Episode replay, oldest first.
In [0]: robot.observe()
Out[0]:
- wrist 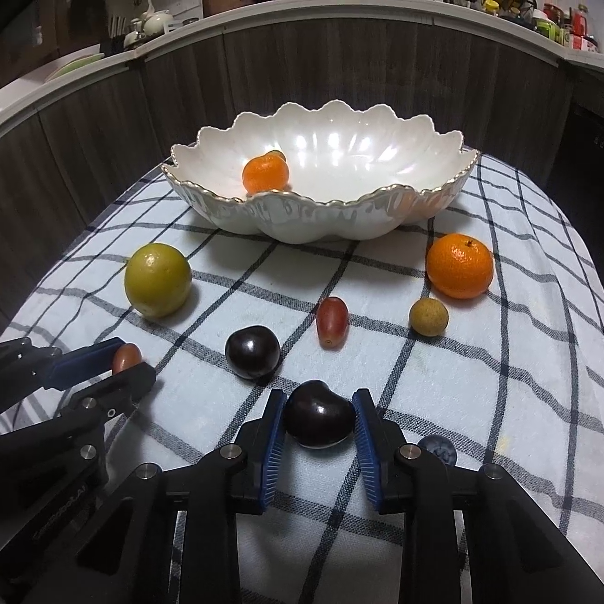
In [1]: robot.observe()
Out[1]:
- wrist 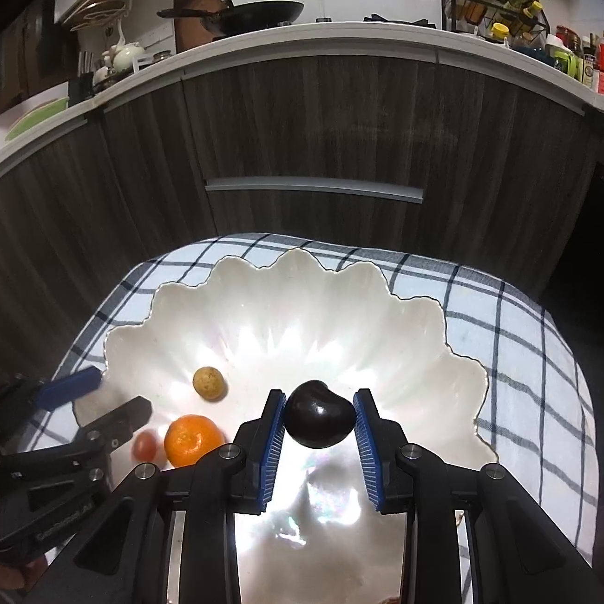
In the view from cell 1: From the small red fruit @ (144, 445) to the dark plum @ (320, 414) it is 16 cm.
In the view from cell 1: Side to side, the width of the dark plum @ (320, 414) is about 3 cm.
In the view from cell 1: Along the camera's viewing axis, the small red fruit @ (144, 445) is 17 cm out.
